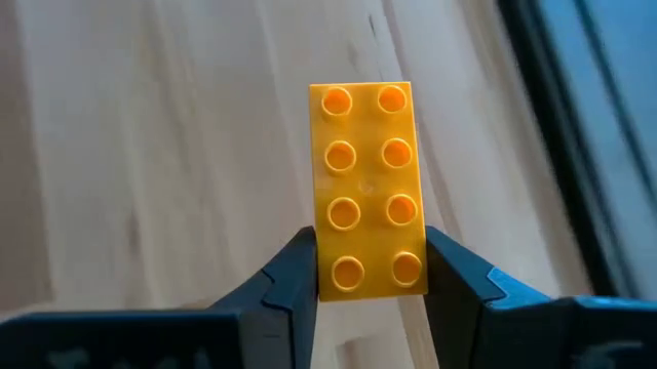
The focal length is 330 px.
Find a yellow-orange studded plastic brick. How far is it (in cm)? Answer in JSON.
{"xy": [365, 168], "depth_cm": 9.3}
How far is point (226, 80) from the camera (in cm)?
20.4
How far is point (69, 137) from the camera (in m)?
0.180
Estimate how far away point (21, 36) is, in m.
0.184
